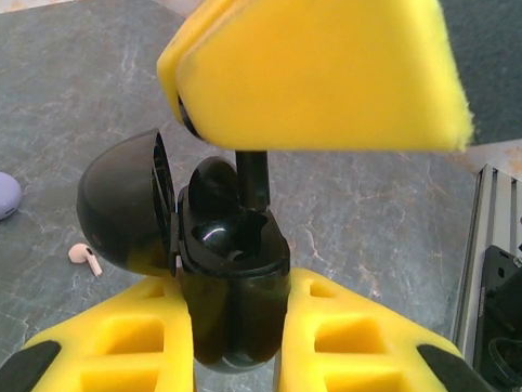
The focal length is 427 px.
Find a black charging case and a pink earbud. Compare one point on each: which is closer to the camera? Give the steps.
Black charging case: at (230, 250), depth ≈ 8.0 cm
Pink earbud: at (85, 256), depth ≈ 34.3 cm
Compare the depths: 8.0 < 34.3
Answer: black charging case
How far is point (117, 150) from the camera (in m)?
0.082
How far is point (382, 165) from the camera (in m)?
0.592
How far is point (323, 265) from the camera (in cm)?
41.8
